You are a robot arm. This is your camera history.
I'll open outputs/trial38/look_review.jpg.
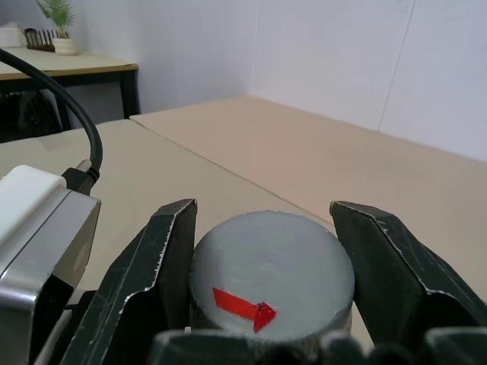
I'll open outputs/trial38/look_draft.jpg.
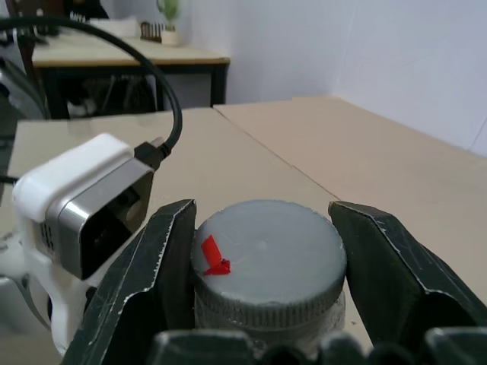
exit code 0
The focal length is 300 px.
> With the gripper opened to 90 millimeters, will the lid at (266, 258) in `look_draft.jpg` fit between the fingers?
Yep.
